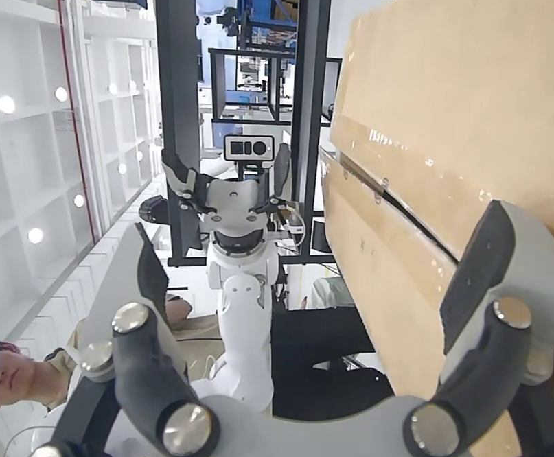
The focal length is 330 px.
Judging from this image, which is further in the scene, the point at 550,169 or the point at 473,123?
the point at 473,123

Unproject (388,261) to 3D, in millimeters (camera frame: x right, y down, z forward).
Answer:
(69, 22, 208)

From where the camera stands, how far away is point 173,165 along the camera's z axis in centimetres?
32.2

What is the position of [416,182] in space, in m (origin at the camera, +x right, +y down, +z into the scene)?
(0.073, -0.023, 0.167)

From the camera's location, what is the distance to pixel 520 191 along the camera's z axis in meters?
0.097

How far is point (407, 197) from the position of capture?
6.90 inches

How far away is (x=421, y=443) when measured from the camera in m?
0.053

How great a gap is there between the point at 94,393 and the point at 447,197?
0.451 ft

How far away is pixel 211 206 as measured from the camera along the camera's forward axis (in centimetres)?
36.8

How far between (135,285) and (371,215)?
173mm

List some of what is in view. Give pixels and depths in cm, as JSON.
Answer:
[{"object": "box", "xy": [549, 101], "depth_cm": 8.3}]

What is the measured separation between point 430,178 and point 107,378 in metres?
0.144

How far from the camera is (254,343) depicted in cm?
54.7

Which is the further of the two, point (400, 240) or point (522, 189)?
point (400, 240)

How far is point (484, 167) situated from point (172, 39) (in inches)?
29.06

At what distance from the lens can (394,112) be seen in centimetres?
19.1

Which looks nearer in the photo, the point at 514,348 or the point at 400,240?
the point at 514,348

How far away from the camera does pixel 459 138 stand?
0.129 metres
